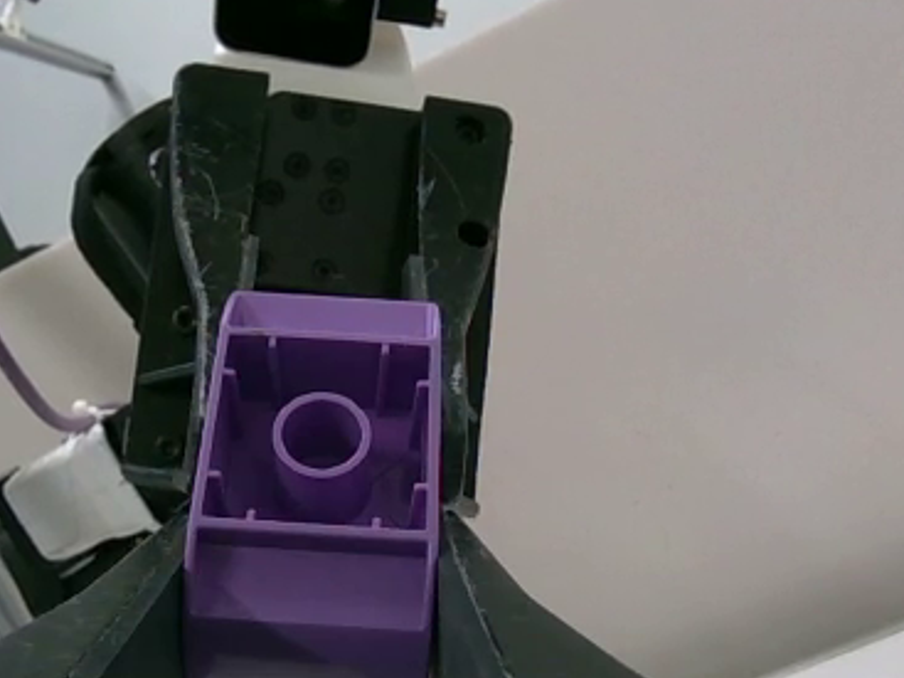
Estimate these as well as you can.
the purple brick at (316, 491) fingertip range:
1.6 centimetres.
